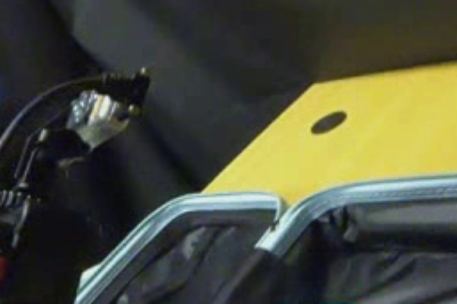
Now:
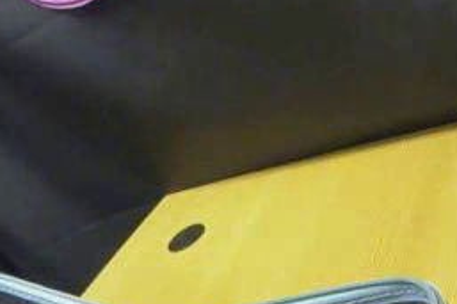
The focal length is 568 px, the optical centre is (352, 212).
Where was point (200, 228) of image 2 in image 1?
[341, 115]
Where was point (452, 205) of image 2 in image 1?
out of view
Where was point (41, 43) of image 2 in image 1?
out of view
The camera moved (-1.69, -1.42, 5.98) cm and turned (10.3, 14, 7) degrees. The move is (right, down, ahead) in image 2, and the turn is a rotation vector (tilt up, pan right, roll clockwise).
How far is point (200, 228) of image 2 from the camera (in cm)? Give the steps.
In image 1: (341, 115)
Lens distortion: too large to triangulate
Estimated depth ≈ 68.0 cm
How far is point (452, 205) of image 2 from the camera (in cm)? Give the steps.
In image 1: out of view, so can't triangulate
Estimated depth ≈ 53.4 cm
